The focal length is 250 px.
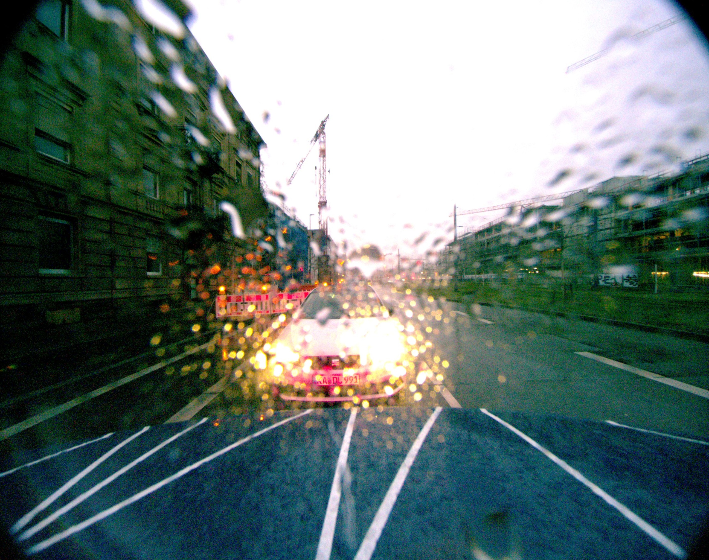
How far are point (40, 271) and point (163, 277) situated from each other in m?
4.57

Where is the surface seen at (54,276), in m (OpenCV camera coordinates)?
(-9.65, -0.20, 7.96)

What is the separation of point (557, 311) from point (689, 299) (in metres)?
15.2

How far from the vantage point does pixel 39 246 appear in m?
7.58

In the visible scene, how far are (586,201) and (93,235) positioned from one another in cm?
6896

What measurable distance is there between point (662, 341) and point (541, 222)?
238ft

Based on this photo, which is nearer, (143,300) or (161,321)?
(161,321)

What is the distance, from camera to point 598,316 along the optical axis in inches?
359

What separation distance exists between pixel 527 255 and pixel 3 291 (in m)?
85.2

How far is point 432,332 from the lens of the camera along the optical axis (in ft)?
24.2

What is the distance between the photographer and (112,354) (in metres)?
5.95

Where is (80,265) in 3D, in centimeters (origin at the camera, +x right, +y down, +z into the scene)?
(-944, -61, 852)

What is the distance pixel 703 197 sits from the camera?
33178 mm

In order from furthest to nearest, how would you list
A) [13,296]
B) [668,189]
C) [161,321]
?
[668,189], [161,321], [13,296]

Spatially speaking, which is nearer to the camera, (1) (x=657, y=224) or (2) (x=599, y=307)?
(2) (x=599, y=307)

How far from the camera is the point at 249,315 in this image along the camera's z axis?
10.7 meters

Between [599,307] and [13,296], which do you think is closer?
[13,296]

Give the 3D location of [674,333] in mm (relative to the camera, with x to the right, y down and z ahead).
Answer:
(7739, 1219, 6042)

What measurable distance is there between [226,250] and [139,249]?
283 inches

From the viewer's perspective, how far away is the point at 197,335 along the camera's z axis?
7989 millimetres

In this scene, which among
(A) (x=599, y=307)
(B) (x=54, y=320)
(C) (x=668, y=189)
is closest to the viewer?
(B) (x=54, y=320)

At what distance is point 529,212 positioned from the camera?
224ft

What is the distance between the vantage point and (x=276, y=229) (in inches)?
962
